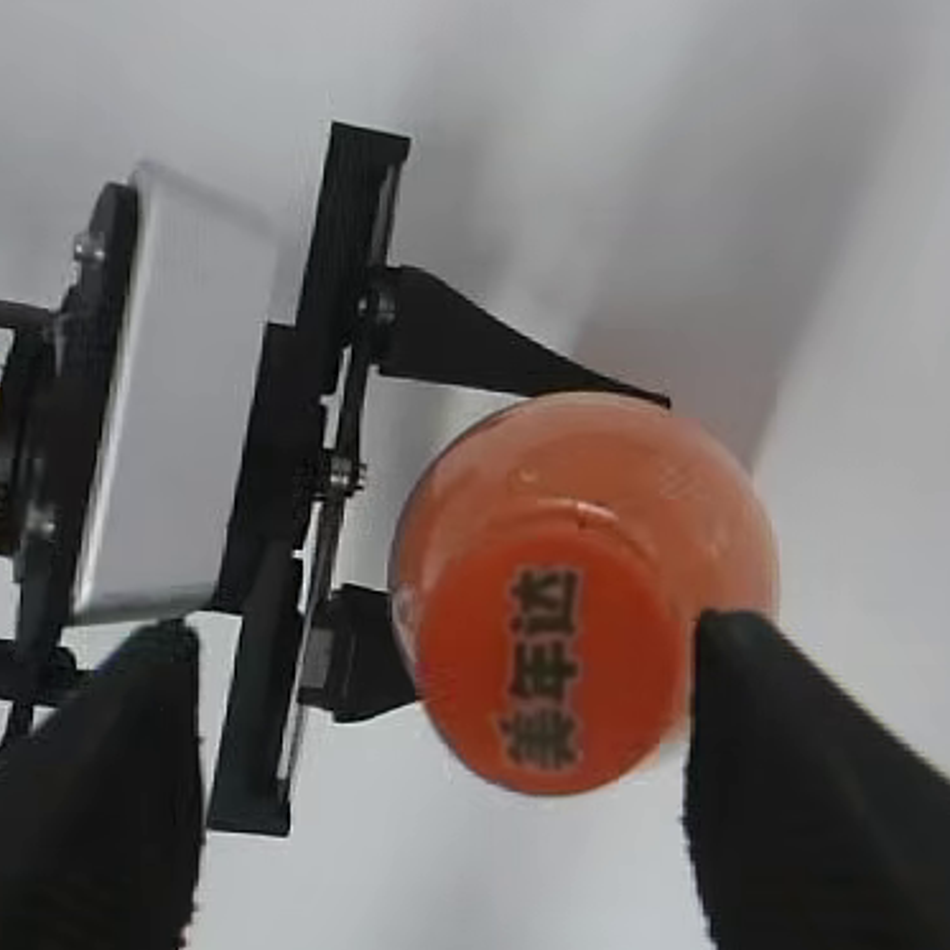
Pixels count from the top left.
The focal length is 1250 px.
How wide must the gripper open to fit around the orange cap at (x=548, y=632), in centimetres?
3 centimetres.
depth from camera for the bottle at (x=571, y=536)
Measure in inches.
5 inches.
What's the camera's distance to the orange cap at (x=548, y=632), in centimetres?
13 centimetres.
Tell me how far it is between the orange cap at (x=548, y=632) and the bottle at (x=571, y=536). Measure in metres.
0.01 metres.
